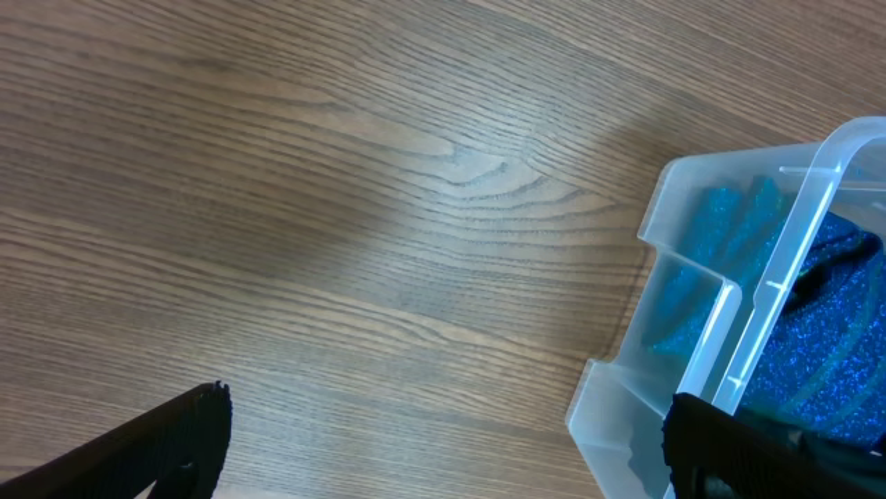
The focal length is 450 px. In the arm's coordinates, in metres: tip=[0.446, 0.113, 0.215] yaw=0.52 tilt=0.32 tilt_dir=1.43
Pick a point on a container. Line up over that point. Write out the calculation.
Container: at (828, 173)
Where the gripper would land: (380, 236)
Error right in the image: about 0.194 m
Error up in the image: about 0.048 m
Image right, in the arm's axes = (cos(yaw), sin(yaw)) = (cos(0.52), sin(0.52)) = (0.868, 0.497)
Image up, in the arm's axes = (-sin(yaw), cos(yaw)) = (-0.497, 0.868)
Move = error right * image right + error up * image up = 0.194 * (0.868, 0.497) + 0.048 * (-0.497, 0.868) = (0.145, 0.138) m
New position = tip + move = (0.446, 0.113) + (0.145, 0.138) = (0.591, 0.251) m
Distance to move = sqrt(0.145^2 + 0.138^2) = 0.200 m
Lined up before moving (within 0.02 m)? 0.200 >= 0.02, so no
